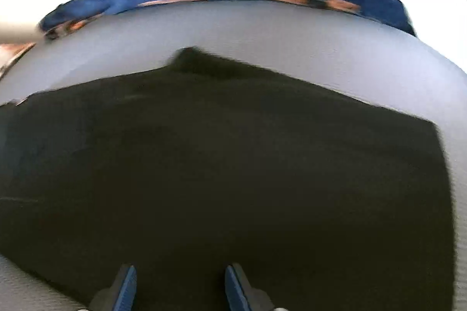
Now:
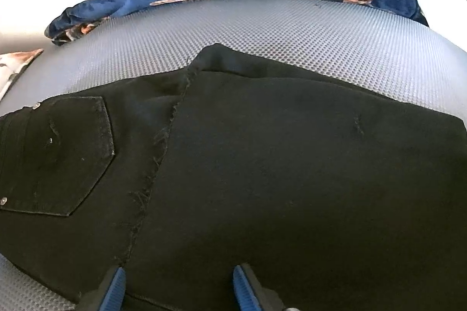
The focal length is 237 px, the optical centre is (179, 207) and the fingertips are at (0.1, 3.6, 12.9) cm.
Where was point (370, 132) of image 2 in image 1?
[342, 134]
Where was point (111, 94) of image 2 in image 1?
[94, 91]
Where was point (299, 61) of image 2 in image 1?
[277, 65]
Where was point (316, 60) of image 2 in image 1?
[296, 65]
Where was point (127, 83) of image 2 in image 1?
[109, 81]
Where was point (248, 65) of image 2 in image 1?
[221, 68]
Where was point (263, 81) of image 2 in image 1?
[235, 81]
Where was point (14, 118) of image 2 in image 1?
[2, 111]
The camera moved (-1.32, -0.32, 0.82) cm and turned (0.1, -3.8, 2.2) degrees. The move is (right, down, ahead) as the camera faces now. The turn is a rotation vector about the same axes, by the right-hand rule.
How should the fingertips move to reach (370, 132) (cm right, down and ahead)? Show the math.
In image 1: (342, 134)
Lens distortion: too large to triangulate
Estimated depth ≈ 11.7 cm
Right of the camera ≈ 13.1 cm
Down from the camera ≈ -5.1 cm
Offset = (right, down, depth) - fingertips = (13.1, -5.1, 11.7) - (0.1, 3.6, 12.9) = (13.0, -8.7, -1.2) cm
Between the fingers? no
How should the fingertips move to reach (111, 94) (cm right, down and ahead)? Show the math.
In image 1: (94, 91)
Lens distortion: too large to triangulate
Estimated depth ≈ 19.2 cm
Right of the camera ≈ -6.2 cm
Down from the camera ≈ -10.3 cm
Offset = (right, down, depth) - fingertips = (-6.2, -10.3, 19.2) - (0.1, 3.6, 12.9) = (-6.3, -13.9, 6.3) cm
Between the fingers? no
